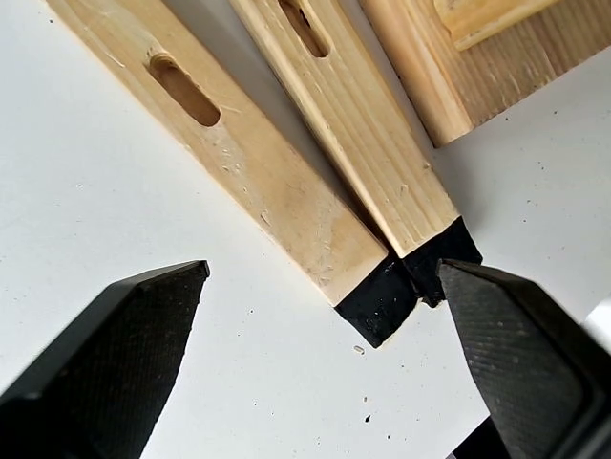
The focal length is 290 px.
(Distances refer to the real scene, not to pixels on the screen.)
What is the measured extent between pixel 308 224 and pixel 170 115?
0.07m

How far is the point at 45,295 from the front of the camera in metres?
0.12

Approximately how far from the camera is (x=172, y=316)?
77 millimetres

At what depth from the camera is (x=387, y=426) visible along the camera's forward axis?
0.511ft

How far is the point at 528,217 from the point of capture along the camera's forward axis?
0.553 ft

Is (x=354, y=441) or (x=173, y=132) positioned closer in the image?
(x=173, y=132)

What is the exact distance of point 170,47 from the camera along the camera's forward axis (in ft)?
0.35

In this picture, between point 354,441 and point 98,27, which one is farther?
point 354,441

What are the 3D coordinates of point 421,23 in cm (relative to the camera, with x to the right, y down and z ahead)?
(4.7, -9.9, 12.7)

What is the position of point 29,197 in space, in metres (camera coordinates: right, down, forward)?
(-0.121, -0.021, 0.122)

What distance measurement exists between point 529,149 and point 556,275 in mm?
76

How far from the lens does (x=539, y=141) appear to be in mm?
168

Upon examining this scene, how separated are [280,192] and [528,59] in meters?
0.13

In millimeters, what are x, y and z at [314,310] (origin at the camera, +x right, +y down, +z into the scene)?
(0, 32, 147)

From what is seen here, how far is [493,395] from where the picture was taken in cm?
6.9

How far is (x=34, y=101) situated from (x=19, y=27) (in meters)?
0.03

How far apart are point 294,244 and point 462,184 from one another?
4.06 inches

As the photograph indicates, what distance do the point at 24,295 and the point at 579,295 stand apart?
0.960ft

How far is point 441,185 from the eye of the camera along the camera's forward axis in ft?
0.45

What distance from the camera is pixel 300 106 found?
5.08 inches
